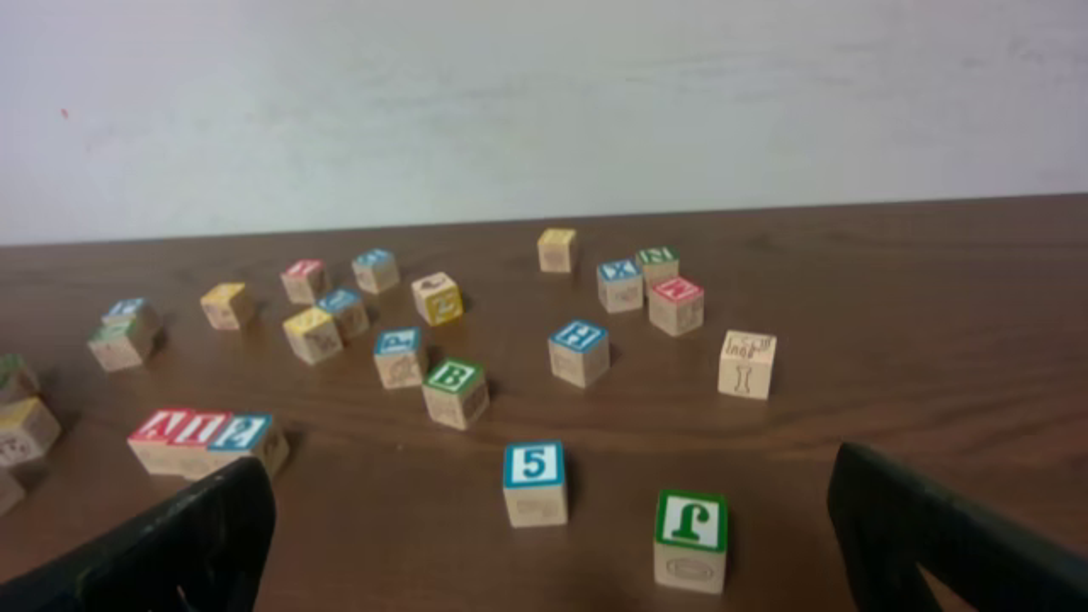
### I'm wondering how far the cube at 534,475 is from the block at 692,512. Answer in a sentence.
I'd say 7.7 centimeters.

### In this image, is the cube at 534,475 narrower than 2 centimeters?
no

